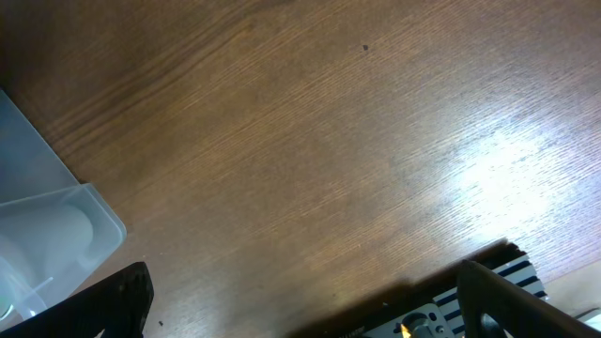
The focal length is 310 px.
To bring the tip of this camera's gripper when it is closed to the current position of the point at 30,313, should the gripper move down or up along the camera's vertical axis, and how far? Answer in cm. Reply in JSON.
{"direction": "down", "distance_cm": 6.3}

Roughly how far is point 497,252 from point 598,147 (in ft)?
0.44

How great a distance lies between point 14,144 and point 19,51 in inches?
3.71

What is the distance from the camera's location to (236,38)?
0.923 feet

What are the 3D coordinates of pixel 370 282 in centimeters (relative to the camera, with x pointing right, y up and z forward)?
(7.9, -12.4, 33.0)

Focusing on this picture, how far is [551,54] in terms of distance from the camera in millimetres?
271

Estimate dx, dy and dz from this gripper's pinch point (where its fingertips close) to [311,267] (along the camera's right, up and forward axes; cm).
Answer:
(1.5, -7.2, 23.5)

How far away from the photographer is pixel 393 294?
0.33m

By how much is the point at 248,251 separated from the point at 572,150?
33.6cm

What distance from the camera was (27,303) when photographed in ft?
0.67

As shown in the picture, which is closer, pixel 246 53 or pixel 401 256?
pixel 246 53

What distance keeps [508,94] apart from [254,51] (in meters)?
0.24

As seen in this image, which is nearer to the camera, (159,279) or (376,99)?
(376,99)

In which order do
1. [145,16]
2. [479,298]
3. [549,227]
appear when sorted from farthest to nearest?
1. [549,227]
2. [145,16]
3. [479,298]

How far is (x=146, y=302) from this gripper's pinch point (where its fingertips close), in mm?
47

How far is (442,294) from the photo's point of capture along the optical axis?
0.31 meters

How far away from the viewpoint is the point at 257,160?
306mm

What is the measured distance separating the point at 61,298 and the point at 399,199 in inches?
11.90

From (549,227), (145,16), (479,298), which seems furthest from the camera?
(549,227)

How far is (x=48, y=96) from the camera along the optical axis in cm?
30.2

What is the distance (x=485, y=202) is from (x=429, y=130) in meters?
0.10

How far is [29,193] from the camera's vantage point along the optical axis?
25.7 cm

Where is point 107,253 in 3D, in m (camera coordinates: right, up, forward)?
(-0.198, -0.089, 0.315)

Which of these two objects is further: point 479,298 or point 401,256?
point 401,256

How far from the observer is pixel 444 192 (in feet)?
1.00

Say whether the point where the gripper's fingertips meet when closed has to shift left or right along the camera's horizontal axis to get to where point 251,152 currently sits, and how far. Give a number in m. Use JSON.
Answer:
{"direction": "left", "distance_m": 0.046}

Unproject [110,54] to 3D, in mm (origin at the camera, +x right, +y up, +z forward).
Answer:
(-180, 109, 290)
